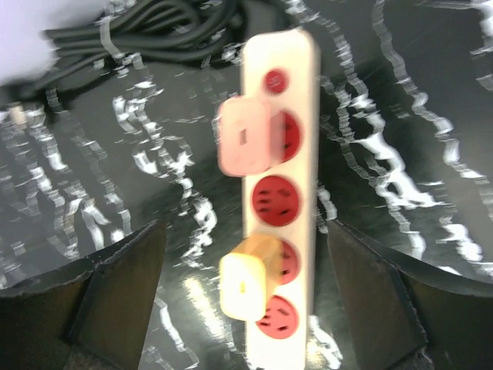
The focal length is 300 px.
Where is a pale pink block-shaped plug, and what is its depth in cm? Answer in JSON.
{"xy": [250, 126], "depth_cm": 16.3}
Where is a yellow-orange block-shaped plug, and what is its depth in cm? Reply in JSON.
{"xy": [250, 269], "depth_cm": 17.9}
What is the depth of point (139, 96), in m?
0.27
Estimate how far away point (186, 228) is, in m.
0.28
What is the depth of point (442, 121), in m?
0.20
